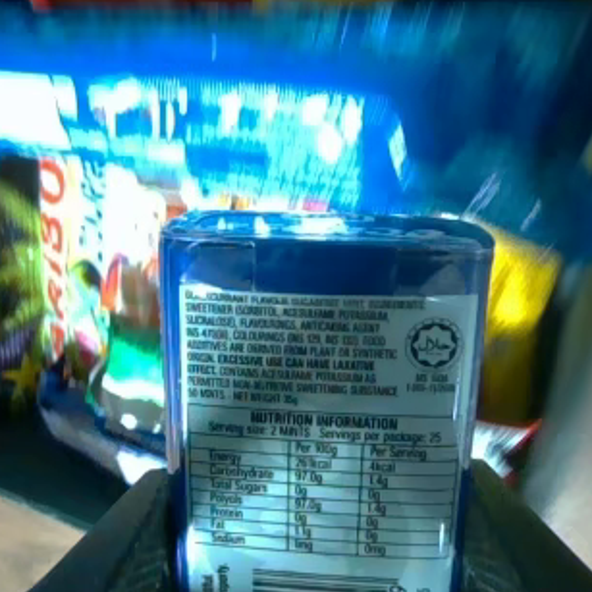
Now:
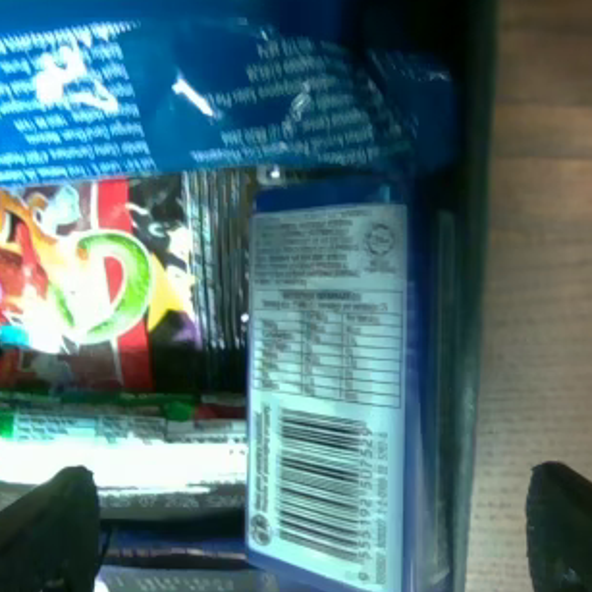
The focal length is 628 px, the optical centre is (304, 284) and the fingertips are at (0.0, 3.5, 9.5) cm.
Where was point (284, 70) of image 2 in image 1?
[484, 158]
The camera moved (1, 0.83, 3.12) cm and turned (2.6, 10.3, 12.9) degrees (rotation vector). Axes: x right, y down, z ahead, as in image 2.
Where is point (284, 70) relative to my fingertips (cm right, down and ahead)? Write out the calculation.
Same point in image 1: (484, 158)
Lens distortion: small
With the camera's turn undone = (484, 158) rotated by (-2.6, -10.3, -12.9) degrees = (339, 167)
Disparity in y = 167 − 70 = 97 px
Pixels from centre = 167 − 284 = -117 px
Depth = (focal length × move down − pixels from centre × move ahead) / disparity = (628 × 0.83 − (-117) × 3.12) / 97 = (521.24 − (-365.04)) / 97 = 886.28 / 97 = 9.1 cm
Right of the camera = (x − centre x) × depth / focal length = (284 − 304) × 9.1 / 628 = -0.3 cm
Down from the camera = (y − centre y) × depth / focal length = (70 − 284) × 9.1 / 628 = -3.1 cm
Offset = (right, down, depth) − fingertips = (-0.3, -3.1, 9.1) − (0.0, 3.5, 9.5) = (-0.3, -6.6, -0.4) cm
Between the fingers? no
